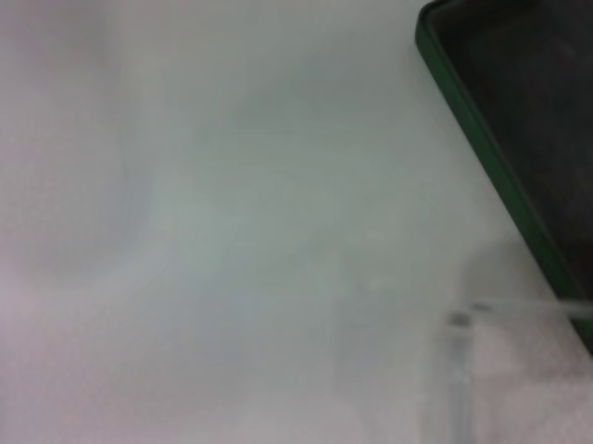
Operator: How far does the camera sit from pixel (x=61, y=276)? Answer in millimeters. Number only.
Robot: 234
Operator: What's the range from the camera to pixel (x=451, y=114)? Answer in millimeters. Number only.
Robot: 252
Operator: Kindly provide the distance between pixel (x=61, y=276) and pixel (x=374, y=151). Answer in millimeters. Number only.
Robot: 142
Operator: Based on this photo, what's the distance between pixel (x=418, y=226) and pixel (x=45, y=30)? Answer in millimeters. Number only.
Robot: 196
Operator: Tell me the distance from the camera to pixel (x=435, y=166). Answer in millimeters. Number only.
Robot: 244
Operator: For this image, determine the depth of pixel (x=45, y=30). Answer in millimeters. Number only.
Robot: 268
Operator: Looking at this photo, what's the depth of pixel (x=41, y=415)? Answer in millimeters. Number only.
Robot: 218
